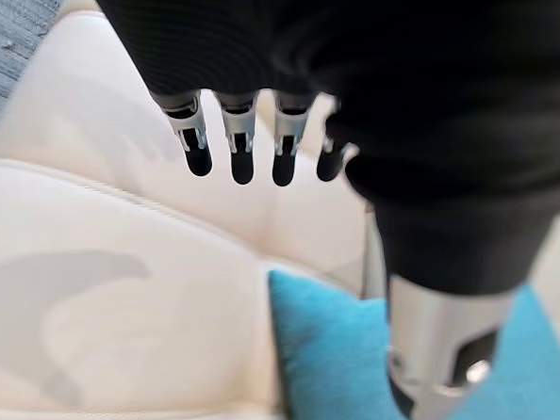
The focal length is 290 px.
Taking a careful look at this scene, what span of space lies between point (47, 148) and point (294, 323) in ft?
1.00

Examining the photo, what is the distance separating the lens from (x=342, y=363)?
0.32 meters

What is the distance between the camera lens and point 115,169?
10.98 inches

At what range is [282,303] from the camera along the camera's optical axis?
35.7 cm

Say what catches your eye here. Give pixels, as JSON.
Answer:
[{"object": "blue cushion", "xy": [338, 362]}]

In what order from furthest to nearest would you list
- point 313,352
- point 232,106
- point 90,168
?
point 313,352, point 90,168, point 232,106

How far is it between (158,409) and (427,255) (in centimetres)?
28.3

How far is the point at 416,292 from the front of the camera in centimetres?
7.0

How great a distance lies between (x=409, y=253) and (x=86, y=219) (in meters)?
0.27

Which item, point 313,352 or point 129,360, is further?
point 313,352

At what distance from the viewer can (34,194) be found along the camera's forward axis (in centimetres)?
25.4

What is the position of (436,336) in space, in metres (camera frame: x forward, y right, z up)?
(0.067, 0.037, -0.030)

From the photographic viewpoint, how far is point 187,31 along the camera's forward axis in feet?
0.25

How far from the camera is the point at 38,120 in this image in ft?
0.93

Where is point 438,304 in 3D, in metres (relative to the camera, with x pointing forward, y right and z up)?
(0.066, 0.036, -0.022)

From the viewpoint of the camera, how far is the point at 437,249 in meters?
0.06

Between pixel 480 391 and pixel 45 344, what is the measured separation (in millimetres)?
406

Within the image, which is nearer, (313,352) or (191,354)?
(191,354)
